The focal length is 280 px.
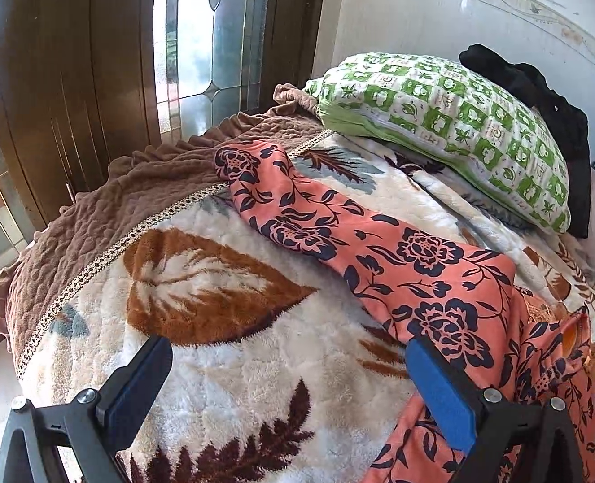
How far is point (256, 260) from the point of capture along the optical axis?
9.18 inches

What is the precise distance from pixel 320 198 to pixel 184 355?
224 millimetres

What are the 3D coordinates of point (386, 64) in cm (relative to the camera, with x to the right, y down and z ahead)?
(15.5, -30.7, 38.7)

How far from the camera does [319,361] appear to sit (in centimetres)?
17.3

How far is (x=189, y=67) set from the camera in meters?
0.598

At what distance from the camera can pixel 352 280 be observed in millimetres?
206

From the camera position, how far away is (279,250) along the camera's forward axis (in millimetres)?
249

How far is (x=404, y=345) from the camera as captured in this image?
198mm

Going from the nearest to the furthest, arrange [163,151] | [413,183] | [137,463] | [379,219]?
1. [137,463]
2. [379,219]
3. [163,151]
4. [413,183]

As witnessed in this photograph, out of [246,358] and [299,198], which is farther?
[299,198]

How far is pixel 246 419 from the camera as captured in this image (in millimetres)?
141

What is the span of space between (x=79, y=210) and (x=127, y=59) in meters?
0.472

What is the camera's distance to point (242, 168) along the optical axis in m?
0.295

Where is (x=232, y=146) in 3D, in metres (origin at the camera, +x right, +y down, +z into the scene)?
(-0.083, -0.124, 0.335)

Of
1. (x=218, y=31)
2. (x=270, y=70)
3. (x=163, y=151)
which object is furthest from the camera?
(x=270, y=70)

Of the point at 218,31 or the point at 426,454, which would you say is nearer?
the point at 426,454

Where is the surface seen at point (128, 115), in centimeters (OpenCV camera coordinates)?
(-41.2, -32.0, 53.5)

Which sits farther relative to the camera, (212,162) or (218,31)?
(218,31)

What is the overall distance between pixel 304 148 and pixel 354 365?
329mm

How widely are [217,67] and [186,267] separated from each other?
0.715 meters

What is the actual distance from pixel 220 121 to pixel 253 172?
24.00 inches

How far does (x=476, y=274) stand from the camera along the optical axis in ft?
0.704

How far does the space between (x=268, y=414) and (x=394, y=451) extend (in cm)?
8.4
